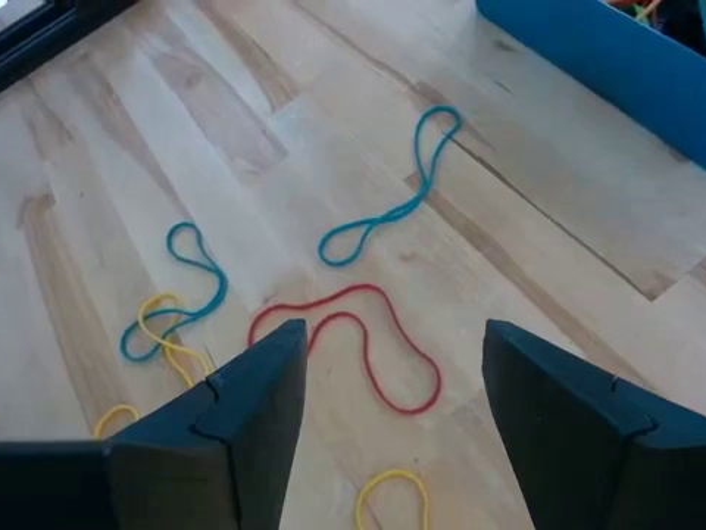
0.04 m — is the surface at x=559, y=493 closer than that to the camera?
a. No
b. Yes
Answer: a.
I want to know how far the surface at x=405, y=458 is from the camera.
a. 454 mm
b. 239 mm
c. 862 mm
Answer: b.
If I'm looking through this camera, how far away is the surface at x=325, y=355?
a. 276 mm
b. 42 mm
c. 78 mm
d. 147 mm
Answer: a.
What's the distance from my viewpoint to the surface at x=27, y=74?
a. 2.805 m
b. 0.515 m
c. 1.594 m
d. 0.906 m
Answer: b.
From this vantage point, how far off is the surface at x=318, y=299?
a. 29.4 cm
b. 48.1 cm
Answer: a.
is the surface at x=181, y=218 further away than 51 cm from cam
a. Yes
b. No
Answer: b.
